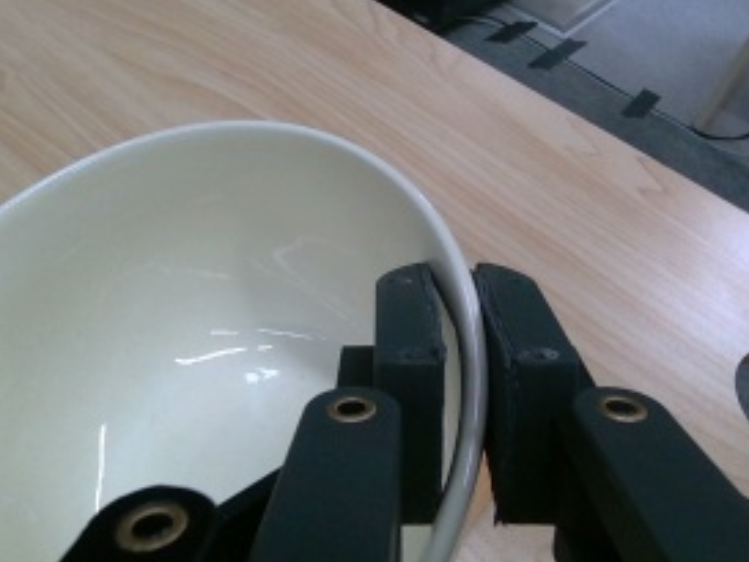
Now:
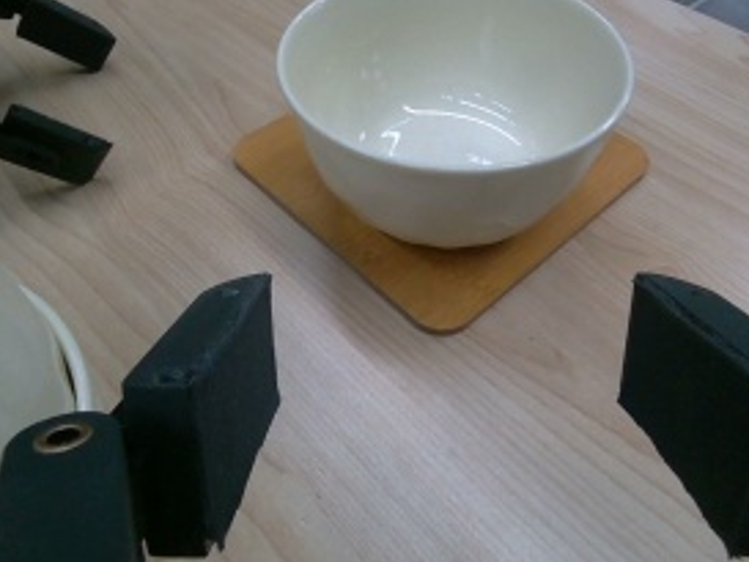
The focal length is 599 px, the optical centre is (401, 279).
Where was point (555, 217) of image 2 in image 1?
hidden
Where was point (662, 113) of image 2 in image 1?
[555, 276]
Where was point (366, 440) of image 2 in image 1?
out of view
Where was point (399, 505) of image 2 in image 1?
out of view
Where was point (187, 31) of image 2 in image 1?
out of view
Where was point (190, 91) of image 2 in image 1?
out of view
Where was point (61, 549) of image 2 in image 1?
on the gripper
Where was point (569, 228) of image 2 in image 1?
hidden
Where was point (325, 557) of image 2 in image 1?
out of view
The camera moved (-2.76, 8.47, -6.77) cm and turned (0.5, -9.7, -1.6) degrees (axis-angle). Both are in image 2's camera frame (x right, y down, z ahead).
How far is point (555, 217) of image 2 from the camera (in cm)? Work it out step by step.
Same point in image 1: hidden, so can't triangulate
Depth ≈ 24.6 cm
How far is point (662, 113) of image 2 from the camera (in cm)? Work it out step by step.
Same point in image 1: (555, 276)
Lens distortion: small
Corrected for the turn = (555, 276) rotated by (-0.5, 9.7, 1.6) degrees = (669, 287)
Shift in y = 287 - 113 = 174 px
Pixels from centre = 287 - 279 = 8 px
Depth = (focal length × move down - pixels from centre × move ahead) / shift = (599 × 8.47 - 8 × (-6.77)) / 174 = (5073.53 - (-54.16)) / 174 = 5127.69 / 174 = 29.5 cm
